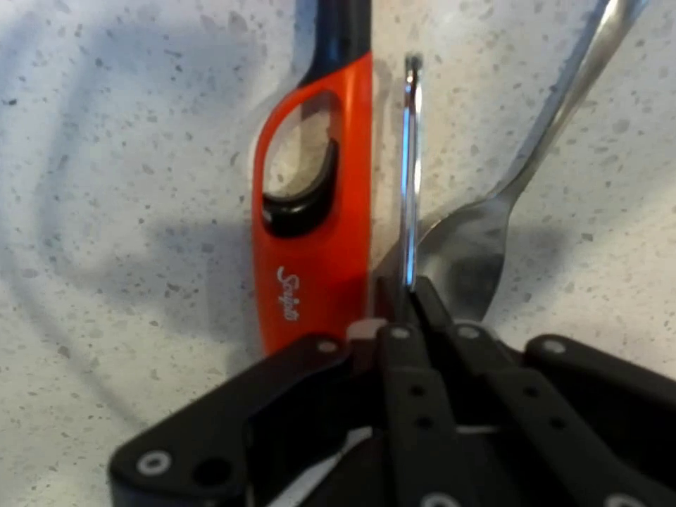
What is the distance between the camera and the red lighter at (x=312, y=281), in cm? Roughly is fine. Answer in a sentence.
The red lighter at (x=312, y=281) sits about 16 cm away.
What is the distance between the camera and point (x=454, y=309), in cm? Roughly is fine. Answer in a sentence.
Point (x=454, y=309) sits about 20 cm away.
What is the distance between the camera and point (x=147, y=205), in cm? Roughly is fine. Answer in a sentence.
Point (x=147, y=205) sits about 17 cm away.
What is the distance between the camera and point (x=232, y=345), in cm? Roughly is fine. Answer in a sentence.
Point (x=232, y=345) sits about 21 cm away.
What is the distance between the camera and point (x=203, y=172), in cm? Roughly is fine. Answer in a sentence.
Point (x=203, y=172) sits about 17 cm away.
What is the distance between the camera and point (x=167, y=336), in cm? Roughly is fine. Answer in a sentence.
Point (x=167, y=336) sits about 20 cm away.
